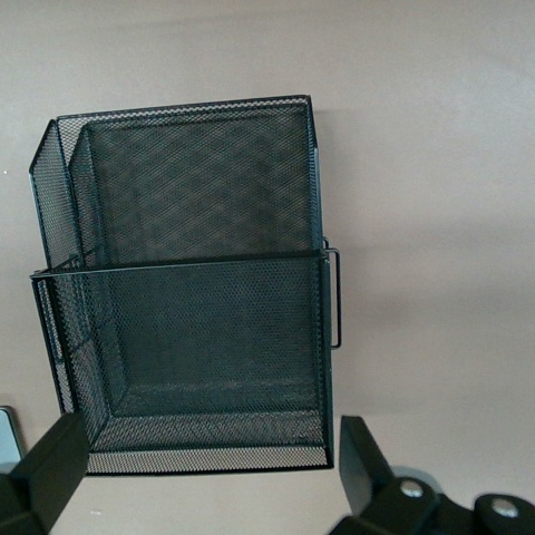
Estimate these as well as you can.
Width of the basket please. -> approx. 255 millimeters
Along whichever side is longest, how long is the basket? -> approx. 366 millimeters
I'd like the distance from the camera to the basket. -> approx. 511 millimeters
